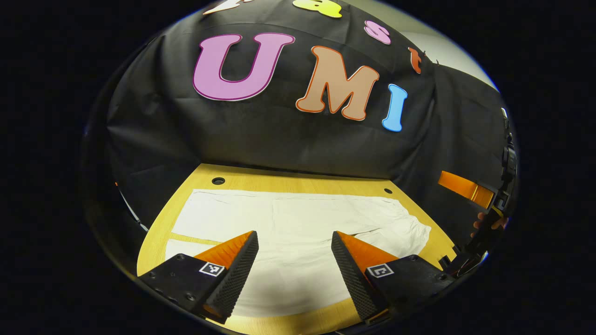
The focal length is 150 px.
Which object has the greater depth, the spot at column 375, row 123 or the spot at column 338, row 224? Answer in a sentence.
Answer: The spot at column 375, row 123 sits farther back.
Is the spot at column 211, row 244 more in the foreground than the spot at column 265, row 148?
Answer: Yes
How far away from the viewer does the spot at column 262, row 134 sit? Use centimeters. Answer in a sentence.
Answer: The camera is 55.8 centimetres from the spot at column 262, row 134.
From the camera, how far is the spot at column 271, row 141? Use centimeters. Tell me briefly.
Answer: Estimated at 58.1 centimetres.
